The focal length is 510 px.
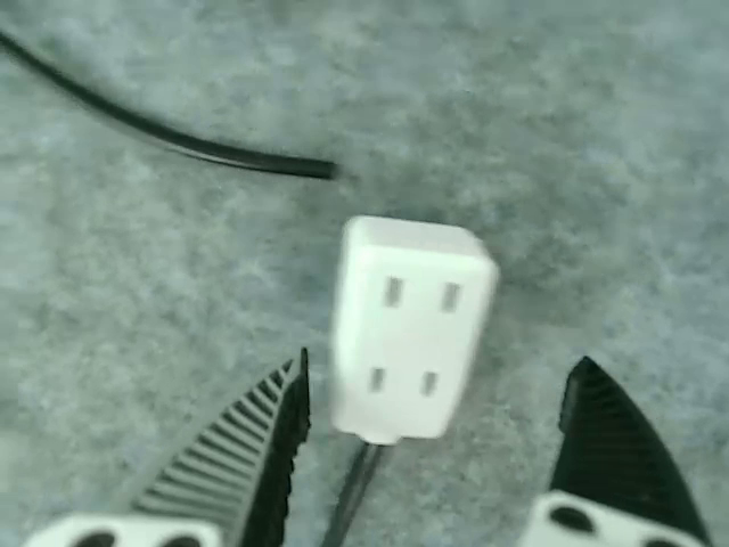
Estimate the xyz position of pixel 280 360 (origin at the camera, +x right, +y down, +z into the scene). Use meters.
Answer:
(-0.021, 0.022, 0.132)

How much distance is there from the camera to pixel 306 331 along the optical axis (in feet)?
0.429

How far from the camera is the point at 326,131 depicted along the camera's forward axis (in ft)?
0.385

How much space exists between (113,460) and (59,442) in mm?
14

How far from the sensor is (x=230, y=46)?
0.362 feet

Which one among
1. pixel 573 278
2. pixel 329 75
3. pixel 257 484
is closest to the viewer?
pixel 257 484

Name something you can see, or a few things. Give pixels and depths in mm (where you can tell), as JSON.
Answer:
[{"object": "black cord", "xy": [308, 168]}, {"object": "grey carpet", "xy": [592, 137], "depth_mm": 124}]

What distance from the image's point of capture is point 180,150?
11.4 cm

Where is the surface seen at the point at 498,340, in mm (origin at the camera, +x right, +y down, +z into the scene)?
(36, 18, 137)

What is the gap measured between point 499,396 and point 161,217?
99 mm

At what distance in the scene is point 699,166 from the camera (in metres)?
0.129

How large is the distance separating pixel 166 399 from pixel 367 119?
0.086m

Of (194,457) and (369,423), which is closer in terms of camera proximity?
(194,457)

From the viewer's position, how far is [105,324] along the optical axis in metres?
0.125

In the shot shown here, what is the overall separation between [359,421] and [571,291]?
2.56 inches

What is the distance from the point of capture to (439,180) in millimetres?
123

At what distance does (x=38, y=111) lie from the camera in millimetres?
110

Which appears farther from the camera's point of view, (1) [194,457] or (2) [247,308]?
(2) [247,308]
